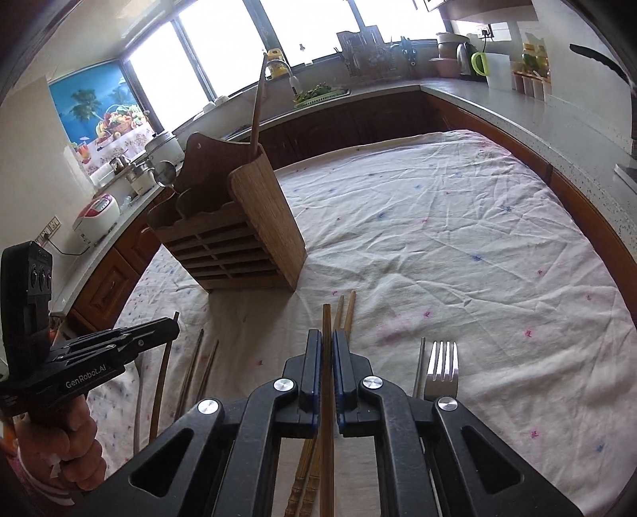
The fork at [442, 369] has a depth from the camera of 6.0 in.
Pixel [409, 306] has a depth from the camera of 8.0 in.
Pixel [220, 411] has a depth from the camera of 2.4 in.
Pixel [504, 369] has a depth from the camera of 5.2 in.
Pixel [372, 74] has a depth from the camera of 42.8 in.
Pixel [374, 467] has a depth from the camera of 4.9 in.
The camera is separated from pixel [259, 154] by 8.2 in.
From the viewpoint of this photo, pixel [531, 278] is 6.6 in away.
